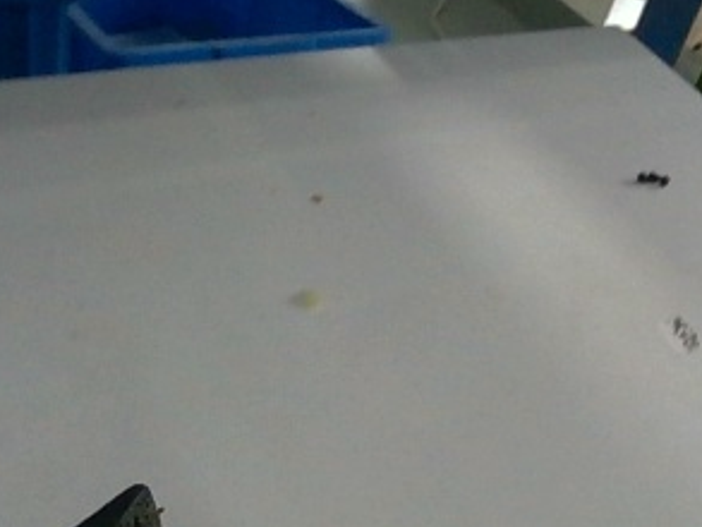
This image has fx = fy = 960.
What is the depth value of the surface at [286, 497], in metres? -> 0.297 m.
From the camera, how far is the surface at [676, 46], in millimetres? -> 765 mm.
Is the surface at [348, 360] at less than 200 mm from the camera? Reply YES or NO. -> NO.
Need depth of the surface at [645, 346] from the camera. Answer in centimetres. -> 37.9 cm.
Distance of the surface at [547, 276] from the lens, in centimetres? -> 40.0 cm.
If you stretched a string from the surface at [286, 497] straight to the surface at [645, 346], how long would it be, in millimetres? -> 167 mm.
